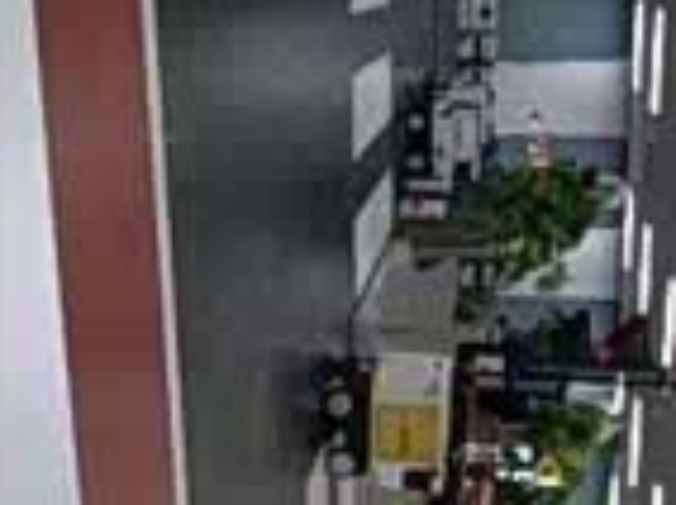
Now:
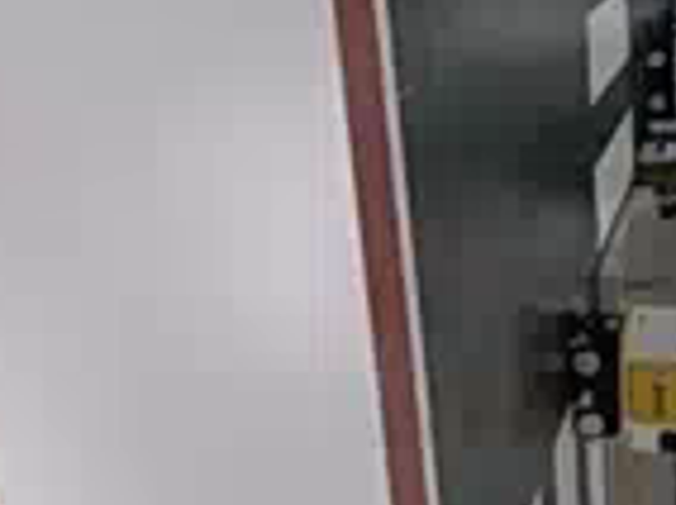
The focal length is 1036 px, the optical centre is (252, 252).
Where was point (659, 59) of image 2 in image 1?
[418, 122]
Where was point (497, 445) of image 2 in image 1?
[250, 483]
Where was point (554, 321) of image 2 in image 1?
[310, 363]
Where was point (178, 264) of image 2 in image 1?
out of view
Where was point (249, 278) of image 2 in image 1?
out of view
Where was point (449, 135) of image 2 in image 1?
[215, 181]
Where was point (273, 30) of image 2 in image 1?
out of view
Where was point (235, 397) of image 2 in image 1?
out of view
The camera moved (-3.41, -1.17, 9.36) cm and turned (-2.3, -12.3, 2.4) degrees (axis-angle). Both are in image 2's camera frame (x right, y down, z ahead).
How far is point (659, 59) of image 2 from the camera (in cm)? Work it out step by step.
In image 1: (418, 122)
Lens distortion: small
Without the rotation = (418, 122) rotated by (2.3, 12.3, -2.4) degrees = (653, 58)
Shift in x = 653 - 659 = -6 px, too small to triangulate
Depth ≈ 905.9 cm
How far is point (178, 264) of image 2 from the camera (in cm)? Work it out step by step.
In image 1: out of view, so can't triangulate
Depth ≈ 33.6 cm
